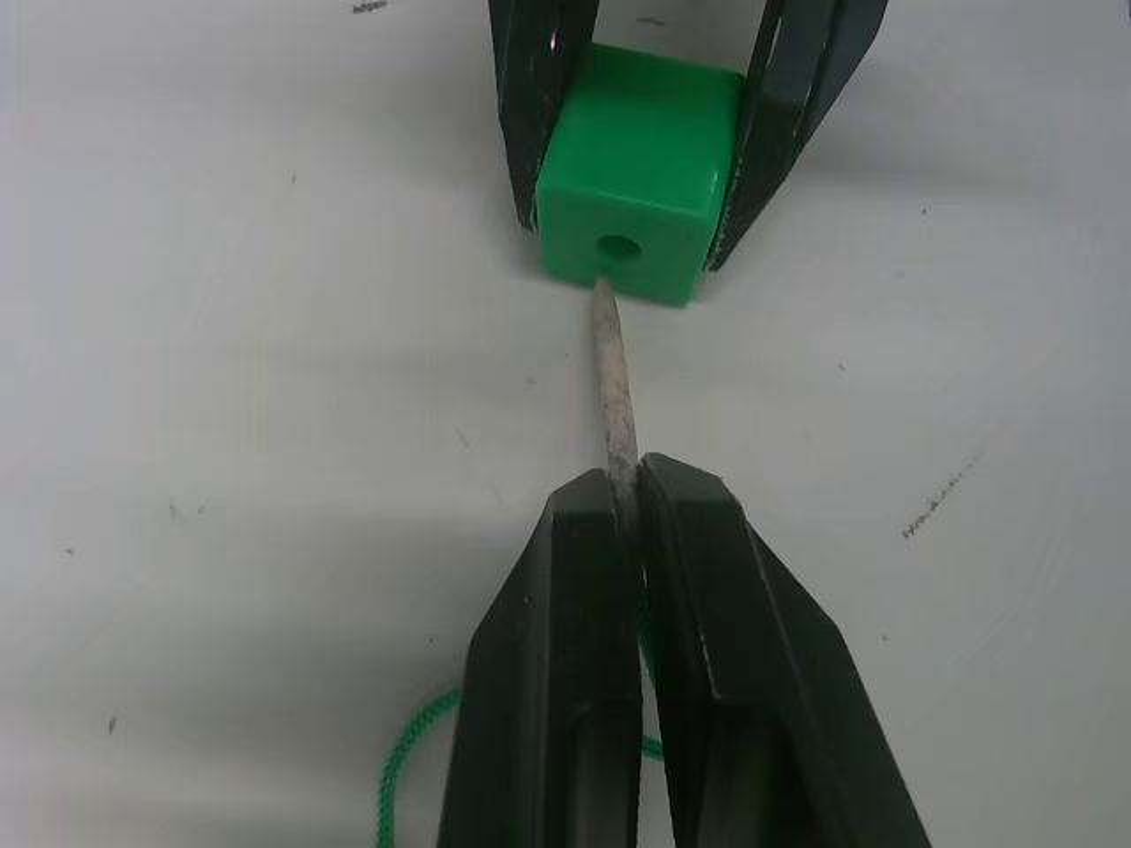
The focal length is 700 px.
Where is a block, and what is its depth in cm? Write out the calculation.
Location: (633, 175)
Endpoints: (610, 282), (660, 57)
Apparent span = sqrt((660 - 610)^2 + (282 - 57)^2) = 230 px
Actual span: about 3.6 cm
Distance = focal length * actual span / apparent span = 700 * 3.6 / 230 = 11.0 cm
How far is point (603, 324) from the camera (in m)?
0.12
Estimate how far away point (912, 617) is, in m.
0.11
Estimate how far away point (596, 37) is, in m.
0.14
